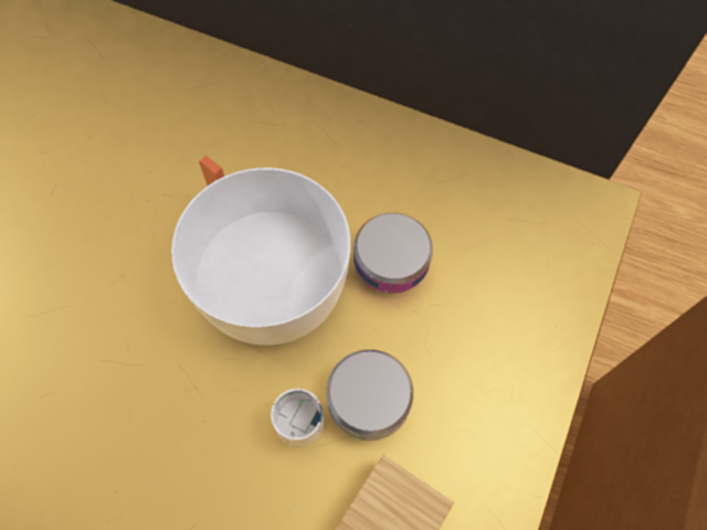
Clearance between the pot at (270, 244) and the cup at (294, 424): 55 mm
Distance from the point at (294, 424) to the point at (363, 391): 78 mm
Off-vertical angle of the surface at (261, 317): 90°
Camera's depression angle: 65°
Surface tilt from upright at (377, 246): 90°
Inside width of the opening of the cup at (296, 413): 45 mm
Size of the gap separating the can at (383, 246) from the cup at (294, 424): 138 mm
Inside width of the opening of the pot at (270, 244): 173 mm
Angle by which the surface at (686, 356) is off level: 90°
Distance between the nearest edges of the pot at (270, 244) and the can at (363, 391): 46 mm
